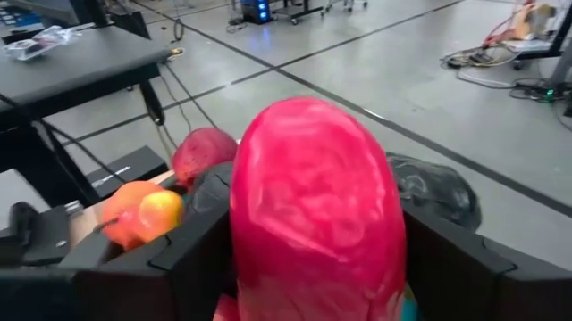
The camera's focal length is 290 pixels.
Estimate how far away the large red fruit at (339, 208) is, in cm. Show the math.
Physical size ≈ 4.8 cm
Edge pixels: (230, 208), (401, 208)
Size in the image = 401 - 230 = 171 px
Depth = focal length * physical size / size in the image = 290 * 4.8 / 171 = 8.1 cm
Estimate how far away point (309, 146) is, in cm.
7.8
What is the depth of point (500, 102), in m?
2.19
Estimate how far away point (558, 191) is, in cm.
150.5
